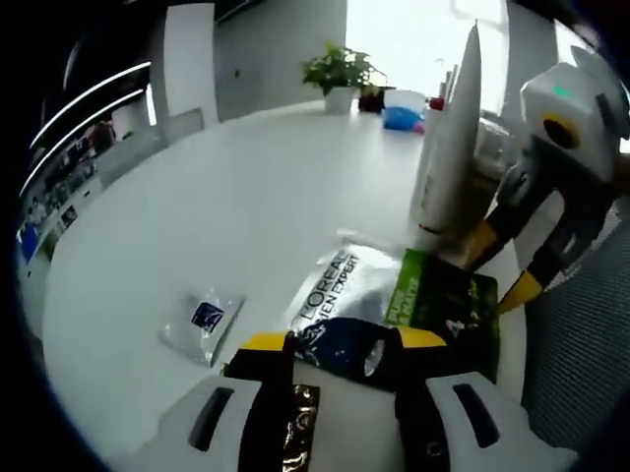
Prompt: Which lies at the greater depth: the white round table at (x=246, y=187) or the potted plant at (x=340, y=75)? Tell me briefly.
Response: The potted plant is deeper.

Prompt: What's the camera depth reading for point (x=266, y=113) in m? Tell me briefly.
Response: I'd estimate 0.897 m.

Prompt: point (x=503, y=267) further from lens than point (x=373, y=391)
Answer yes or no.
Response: Yes

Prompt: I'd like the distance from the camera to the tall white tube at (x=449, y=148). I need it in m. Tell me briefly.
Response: 0.105 m from the camera.

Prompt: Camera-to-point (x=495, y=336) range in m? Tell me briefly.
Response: Around 0.109 m.

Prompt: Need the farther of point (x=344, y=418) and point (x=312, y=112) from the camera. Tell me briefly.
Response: Point (x=312, y=112) is further away.

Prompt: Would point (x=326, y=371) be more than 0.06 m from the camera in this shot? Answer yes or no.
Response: Yes

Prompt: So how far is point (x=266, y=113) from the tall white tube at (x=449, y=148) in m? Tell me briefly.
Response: Approximately 1.092 m.

